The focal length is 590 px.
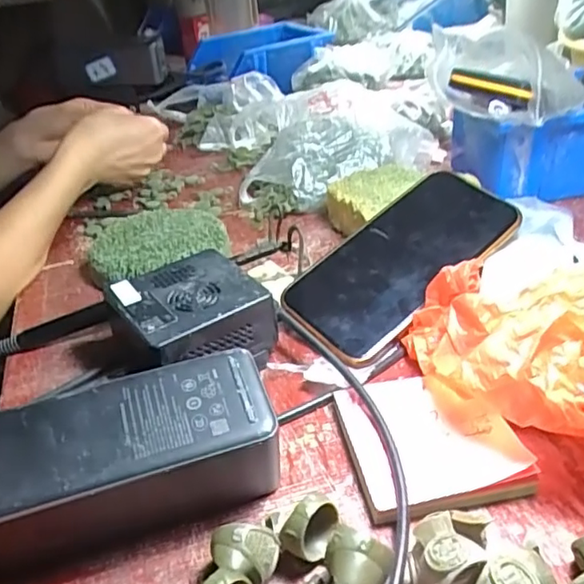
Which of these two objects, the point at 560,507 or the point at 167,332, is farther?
the point at 167,332

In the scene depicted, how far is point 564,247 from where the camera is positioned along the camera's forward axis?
404 millimetres

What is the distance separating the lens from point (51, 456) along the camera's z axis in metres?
0.24

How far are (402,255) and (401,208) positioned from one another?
47 millimetres

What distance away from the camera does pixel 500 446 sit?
0.916ft

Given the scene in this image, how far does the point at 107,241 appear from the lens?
45.6 cm

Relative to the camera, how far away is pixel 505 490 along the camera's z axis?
26.5 centimetres

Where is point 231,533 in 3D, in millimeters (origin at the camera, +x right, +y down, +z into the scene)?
(-24, 95, 233)

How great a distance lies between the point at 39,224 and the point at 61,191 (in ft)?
0.14

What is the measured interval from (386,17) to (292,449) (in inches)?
38.37

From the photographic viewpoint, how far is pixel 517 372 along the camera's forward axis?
25.6 centimetres

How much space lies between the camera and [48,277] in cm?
47.0

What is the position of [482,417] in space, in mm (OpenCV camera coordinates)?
(94, 62, 293)

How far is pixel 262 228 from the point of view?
513 mm

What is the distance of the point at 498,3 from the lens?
961mm

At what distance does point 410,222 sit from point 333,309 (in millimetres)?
91

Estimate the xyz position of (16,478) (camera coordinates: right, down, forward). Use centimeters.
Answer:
(-10.8, 7.4, 23.2)

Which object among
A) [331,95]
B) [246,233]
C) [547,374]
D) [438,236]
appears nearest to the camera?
[547,374]

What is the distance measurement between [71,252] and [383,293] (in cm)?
27.8

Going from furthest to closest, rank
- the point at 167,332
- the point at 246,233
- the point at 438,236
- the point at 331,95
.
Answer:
the point at 331,95
the point at 246,233
the point at 438,236
the point at 167,332

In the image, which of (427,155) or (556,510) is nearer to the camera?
(556,510)

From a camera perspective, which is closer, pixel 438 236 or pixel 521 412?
pixel 521 412

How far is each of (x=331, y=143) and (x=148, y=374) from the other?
33.5 cm
